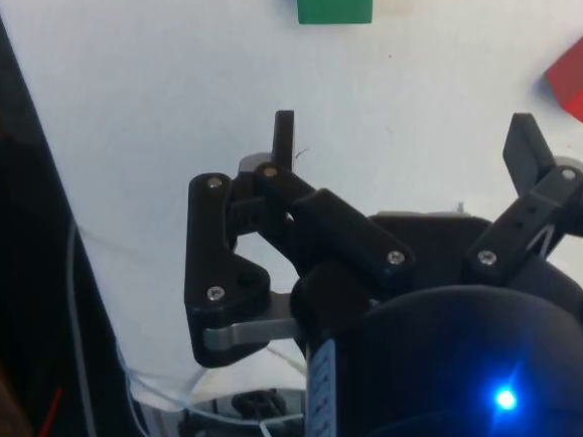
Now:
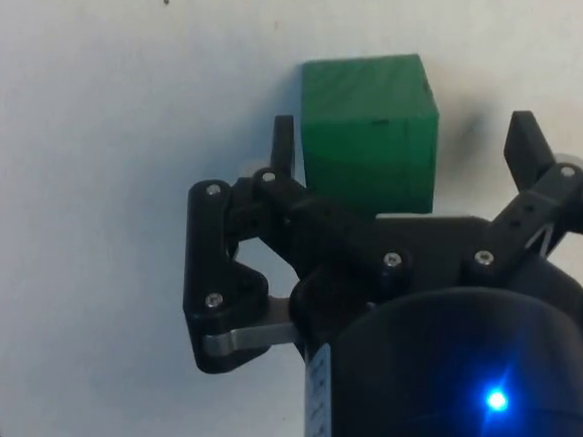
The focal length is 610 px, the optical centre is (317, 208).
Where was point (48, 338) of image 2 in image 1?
[119, 127]
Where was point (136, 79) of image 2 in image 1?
out of view
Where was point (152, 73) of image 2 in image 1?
out of view
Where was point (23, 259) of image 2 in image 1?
[109, 59]
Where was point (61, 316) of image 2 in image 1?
[130, 109]
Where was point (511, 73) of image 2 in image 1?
out of view
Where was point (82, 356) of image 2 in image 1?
[140, 144]
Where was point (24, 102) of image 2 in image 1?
out of view
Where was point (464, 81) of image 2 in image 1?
out of view
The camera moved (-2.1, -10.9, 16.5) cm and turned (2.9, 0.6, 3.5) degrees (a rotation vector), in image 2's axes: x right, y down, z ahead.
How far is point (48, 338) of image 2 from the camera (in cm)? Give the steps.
Same point in image 1: (119, 127)
Lens distortion: small
With the camera's turn undone = (119, 127) rotated by (-2.9, -0.6, -3.5) degrees = (109, 170)
Parallax in y = 170 − 338 = -168 px
Pixels from centre = 170 − 208 = -38 px
Depth = (focal length × move down − pixels from centre × move ahead) ÷ parallax = (610 × (-10.9) − (-38) × 16.5) ÷ (-168) = (-6649 − (-627)) ÷ (-168) = -6022 ÷ (-168) = 35.8 cm
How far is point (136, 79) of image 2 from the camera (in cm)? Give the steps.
Same point in image 1: out of view, so can't triangulate
Estimated depth ≈ 26.0 cm
